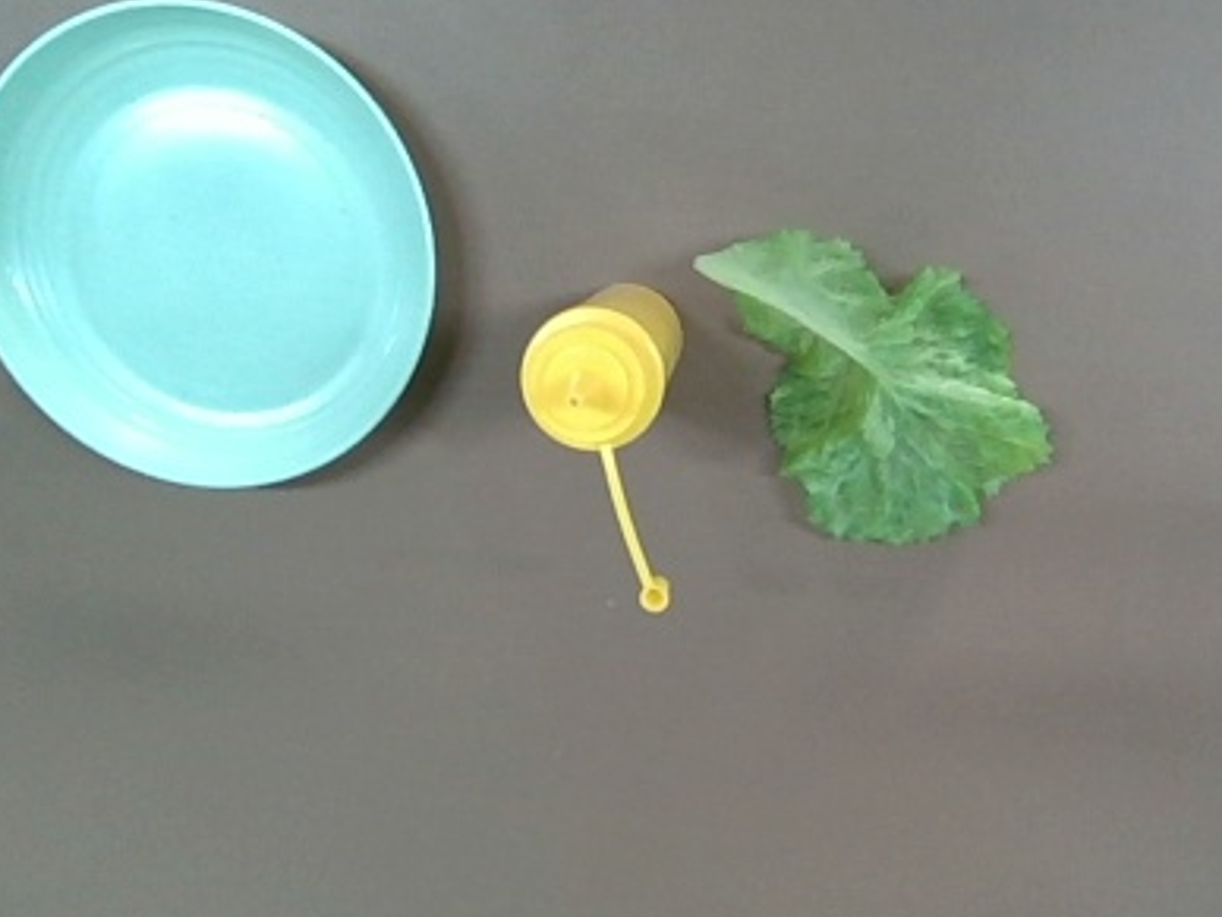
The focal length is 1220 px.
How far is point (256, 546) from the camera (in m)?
0.566
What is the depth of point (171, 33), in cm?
48.9
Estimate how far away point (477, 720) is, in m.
0.589
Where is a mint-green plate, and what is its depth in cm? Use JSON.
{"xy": [187, 209], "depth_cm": 52.0}
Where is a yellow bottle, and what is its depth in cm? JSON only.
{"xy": [599, 360], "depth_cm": 39.0}
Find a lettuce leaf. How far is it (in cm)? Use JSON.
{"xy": [902, 420], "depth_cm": 52.9}
